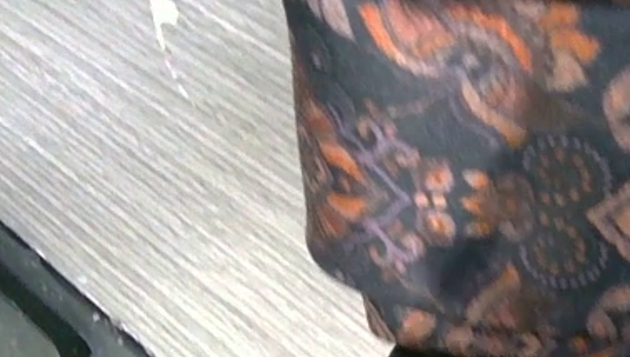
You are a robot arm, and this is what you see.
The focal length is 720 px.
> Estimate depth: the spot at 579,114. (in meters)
0.081 meters
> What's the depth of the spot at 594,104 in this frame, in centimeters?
8.0 centimeters
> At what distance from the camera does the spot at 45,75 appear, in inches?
8.7 inches
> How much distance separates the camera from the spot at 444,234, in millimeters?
92 millimeters
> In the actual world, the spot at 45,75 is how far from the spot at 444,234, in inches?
6.3 inches
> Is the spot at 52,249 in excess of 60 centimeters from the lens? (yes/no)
no
